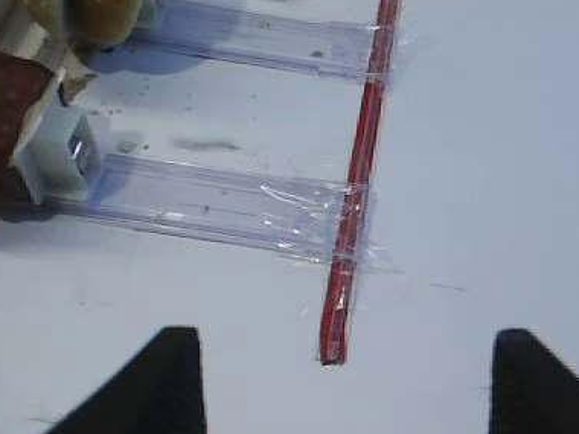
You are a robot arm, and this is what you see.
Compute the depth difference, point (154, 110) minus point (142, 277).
The difference in camera distance, point (154, 110) minus point (142, 277), is 50 mm.
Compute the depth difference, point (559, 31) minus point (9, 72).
The difference in camera distance, point (559, 31) minus point (9, 72), is 102 mm.
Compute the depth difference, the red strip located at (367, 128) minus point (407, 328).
The difference in camera distance, the red strip located at (367, 128) minus point (407, 328), is 58 mm.
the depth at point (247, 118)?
The estimated depth of point (247, 118) from the camera is 369 mm.
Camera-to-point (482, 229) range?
Point (482, 229) lies at roughly 335 mm from the camera.
